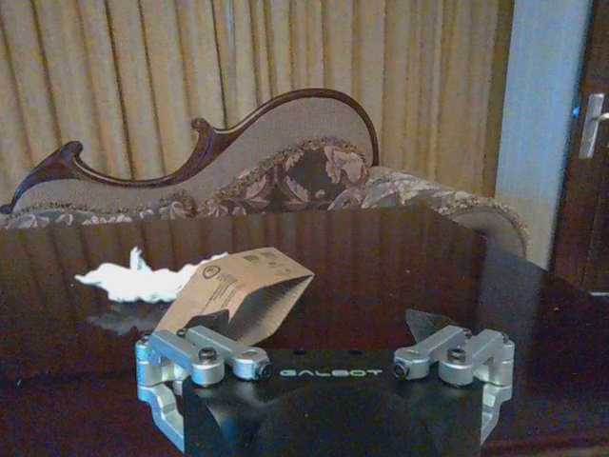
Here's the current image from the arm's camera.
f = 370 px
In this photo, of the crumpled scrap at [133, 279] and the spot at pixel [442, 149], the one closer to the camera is the crumpled scrap at [133, 279].
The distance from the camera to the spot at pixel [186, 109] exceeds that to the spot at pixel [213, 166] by 0.42 m.
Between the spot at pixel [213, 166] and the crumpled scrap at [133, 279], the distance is 1.44 m.
